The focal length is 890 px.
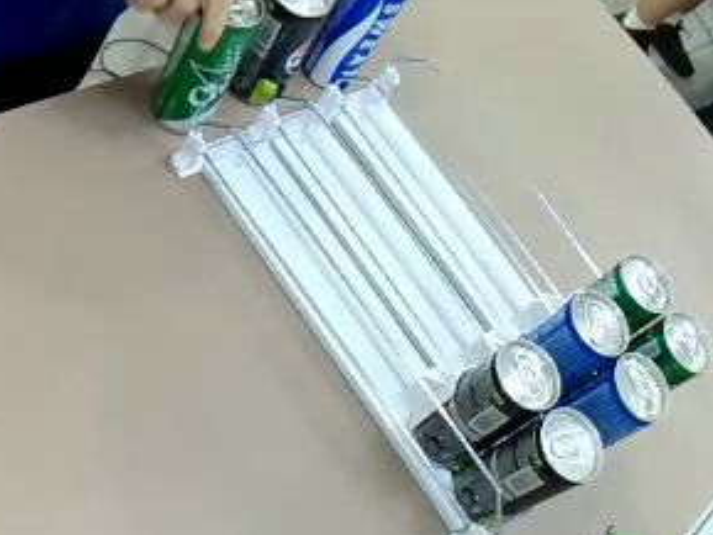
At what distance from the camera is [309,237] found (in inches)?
27.88

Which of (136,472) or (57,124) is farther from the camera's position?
(57,124)

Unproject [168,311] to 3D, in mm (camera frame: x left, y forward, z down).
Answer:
(133, 626, 31)

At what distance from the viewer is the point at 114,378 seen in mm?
583

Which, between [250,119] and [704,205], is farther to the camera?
[704,205]

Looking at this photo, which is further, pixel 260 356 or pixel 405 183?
pixel 405 183

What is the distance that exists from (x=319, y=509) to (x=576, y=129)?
549mm

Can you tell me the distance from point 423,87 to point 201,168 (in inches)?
10.84

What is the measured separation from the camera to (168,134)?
0.700 m

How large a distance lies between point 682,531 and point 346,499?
339 mm

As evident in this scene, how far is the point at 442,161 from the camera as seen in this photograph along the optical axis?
832 mm

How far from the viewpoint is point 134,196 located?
660 millimetres

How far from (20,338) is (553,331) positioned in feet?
1.204

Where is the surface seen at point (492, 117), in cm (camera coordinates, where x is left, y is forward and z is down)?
(-13.9, 90.0, -15.4)

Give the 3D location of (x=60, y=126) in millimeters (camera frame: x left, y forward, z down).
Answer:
(226, 658, -111)

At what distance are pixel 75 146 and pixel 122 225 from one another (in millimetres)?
76

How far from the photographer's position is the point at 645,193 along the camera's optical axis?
0.967 meters

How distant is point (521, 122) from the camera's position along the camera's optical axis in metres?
0.921

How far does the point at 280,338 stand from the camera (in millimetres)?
658

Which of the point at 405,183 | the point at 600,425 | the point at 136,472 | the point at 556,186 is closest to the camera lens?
the point at 136,472

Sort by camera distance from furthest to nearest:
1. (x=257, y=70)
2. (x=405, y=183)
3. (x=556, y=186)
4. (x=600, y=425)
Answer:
(x=556, y=186)
(x=405, y=183)
(x=257, y=70)
(x=600, y=425)

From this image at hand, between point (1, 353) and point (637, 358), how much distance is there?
0.436 metres

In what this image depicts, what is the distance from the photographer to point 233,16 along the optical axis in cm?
61.9
